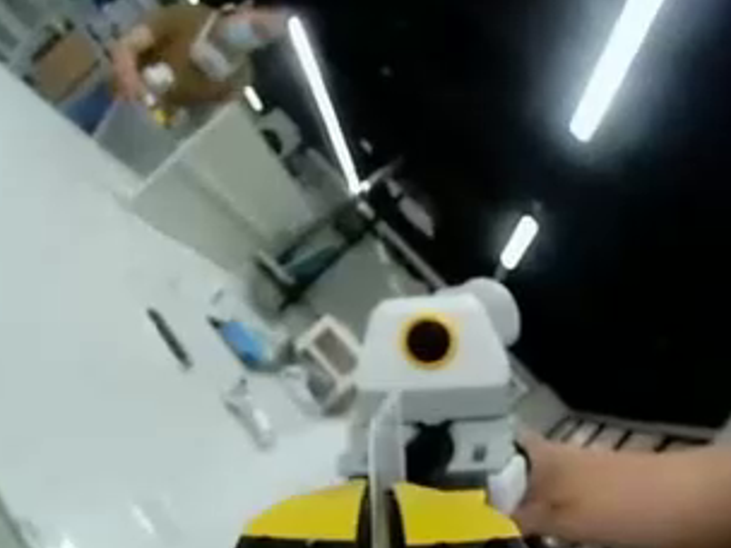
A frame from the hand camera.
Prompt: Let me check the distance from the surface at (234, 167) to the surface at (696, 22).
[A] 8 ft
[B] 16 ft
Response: [A] 8 ft

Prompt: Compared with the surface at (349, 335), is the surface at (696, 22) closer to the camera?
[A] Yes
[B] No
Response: [B] No

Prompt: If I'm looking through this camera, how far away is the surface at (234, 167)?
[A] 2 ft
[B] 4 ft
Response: [B] 4 ft

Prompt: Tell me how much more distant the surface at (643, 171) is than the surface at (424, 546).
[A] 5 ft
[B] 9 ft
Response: [B] 9 ft

